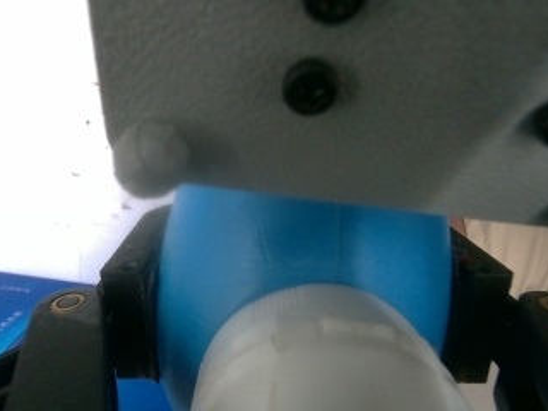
- In this image, which is closer: the white cap at (322,360) or the surface at (175,220)?
- The white cap at (322,360)
- Estimate depth: the surface at (257,278). Say it as you would aloud.
- Seven centimetres
- Say how far the white cap at (322,360) is from the surface at (196,242). Say it as you would aloud.
- Four centimetres
